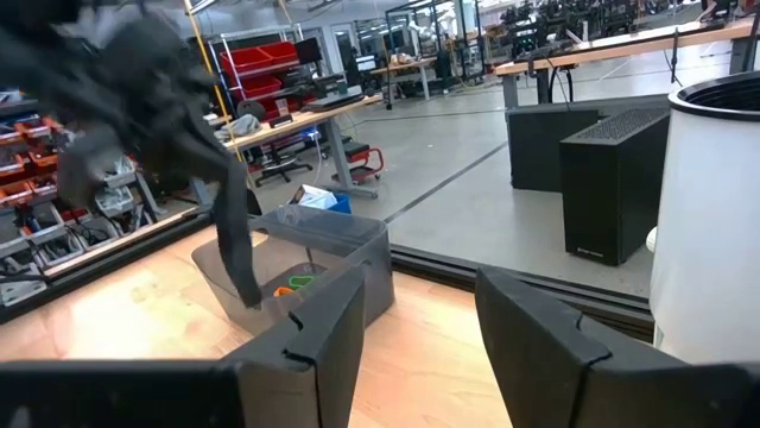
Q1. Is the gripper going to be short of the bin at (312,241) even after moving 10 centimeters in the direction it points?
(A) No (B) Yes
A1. B

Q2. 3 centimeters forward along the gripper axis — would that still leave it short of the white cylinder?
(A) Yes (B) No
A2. B

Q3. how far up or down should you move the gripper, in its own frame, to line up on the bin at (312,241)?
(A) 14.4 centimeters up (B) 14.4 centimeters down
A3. B

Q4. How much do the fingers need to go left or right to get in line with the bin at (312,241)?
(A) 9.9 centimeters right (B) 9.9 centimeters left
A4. B

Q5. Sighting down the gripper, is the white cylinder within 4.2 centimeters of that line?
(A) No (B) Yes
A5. A

